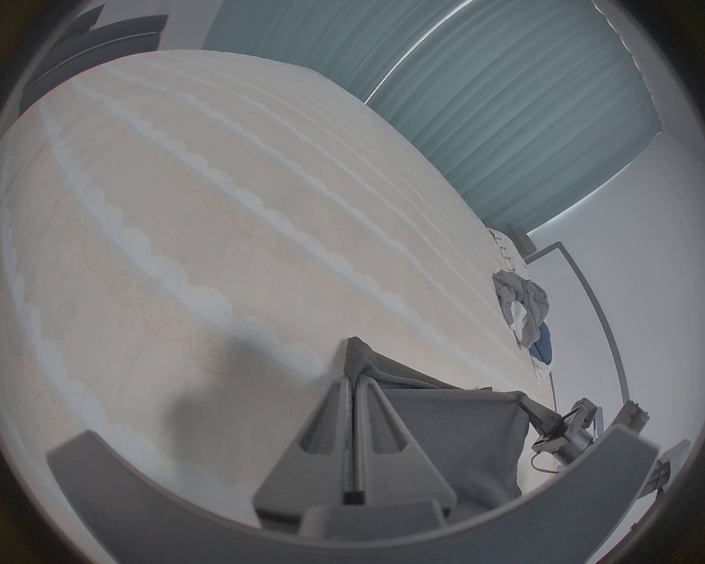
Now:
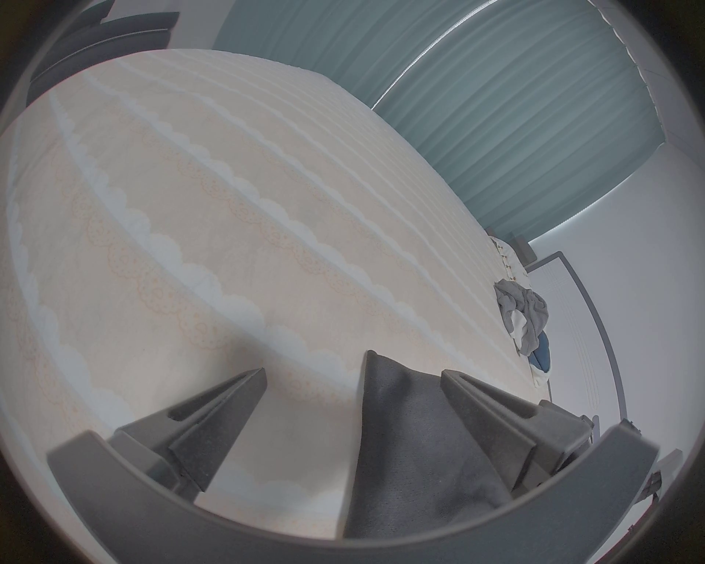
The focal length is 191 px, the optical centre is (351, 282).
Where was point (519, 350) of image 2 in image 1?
[519, 342]
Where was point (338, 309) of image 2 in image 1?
[315, 300]
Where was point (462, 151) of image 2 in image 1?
[457, 143]
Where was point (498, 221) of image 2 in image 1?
[496, 213]
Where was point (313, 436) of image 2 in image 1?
[284, 437]
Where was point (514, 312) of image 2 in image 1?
[514, 303]
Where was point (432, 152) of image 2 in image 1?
[427, 144]
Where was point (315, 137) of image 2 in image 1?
[300, 127]
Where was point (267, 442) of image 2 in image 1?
[233, 441]
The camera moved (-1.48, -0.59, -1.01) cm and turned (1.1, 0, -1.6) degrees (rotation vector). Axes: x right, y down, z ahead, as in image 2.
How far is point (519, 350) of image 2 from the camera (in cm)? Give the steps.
In image 1: (519, 342)
Lens distortion: too large to triangulate
Depth ≈ 41.7 cm
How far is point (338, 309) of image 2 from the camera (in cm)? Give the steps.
In image 1: (315, 300)
Lens distortion: small
Without the rotation = (315, 300) rotated by (-1.1, 0, 1.6) degrees = (314, 303)
Parallax in x = 314 - 338 = -24 px
Pixels from centre = 314 - 351 = -37 px
Depth = (focal length * move right - pixels from centre * move ahead) / parallax = (191 * (-1.48) - (-37) * (-1.01)) / (-24) = (-282.68 - 37.37) / (-24) = -320.05 / (-24) = 13.3 cm
